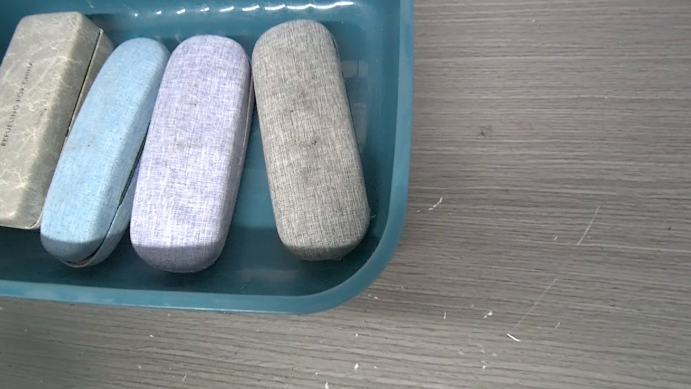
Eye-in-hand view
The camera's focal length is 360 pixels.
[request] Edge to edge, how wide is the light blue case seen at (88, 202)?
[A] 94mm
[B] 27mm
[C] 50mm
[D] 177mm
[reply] C
